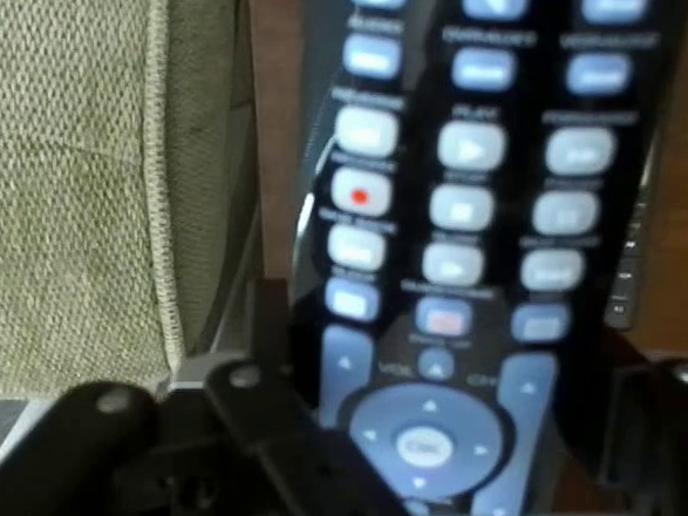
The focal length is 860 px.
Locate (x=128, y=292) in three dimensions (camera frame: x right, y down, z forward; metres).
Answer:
(-0.084, 0.014, 0.329)

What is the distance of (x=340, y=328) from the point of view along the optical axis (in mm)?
141

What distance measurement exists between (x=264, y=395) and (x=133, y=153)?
20.8 cm

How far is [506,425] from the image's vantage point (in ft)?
0.480

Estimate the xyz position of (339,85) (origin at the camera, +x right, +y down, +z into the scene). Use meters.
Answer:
(-0.001, -0.025, 0.123)

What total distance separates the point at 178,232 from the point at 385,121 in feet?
0.730

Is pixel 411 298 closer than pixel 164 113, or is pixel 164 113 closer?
pixel 411 298

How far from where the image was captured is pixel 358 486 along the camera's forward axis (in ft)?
0.313

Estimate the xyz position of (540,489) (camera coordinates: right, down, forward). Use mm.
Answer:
(33, 40, 154)

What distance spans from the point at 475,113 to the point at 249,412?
52 millimetres

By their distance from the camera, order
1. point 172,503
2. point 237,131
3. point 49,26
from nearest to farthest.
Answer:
point 172,503 < point 49,26 < point 237,131

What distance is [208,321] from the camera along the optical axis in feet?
1.289

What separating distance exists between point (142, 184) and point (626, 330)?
258mm

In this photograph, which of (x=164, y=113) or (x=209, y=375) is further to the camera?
(x=164, y=113)

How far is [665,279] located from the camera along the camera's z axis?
457mm

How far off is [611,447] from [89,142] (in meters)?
0.221

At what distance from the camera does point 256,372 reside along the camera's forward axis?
12.6 centimetres

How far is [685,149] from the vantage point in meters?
0.429

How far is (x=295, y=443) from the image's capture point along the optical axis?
10.2cm

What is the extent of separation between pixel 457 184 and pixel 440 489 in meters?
0.057

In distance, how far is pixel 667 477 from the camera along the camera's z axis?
10.0 centimetres

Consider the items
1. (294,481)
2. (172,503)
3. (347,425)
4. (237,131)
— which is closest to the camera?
(294,481)

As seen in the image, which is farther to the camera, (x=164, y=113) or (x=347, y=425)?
(x=164, y=113)
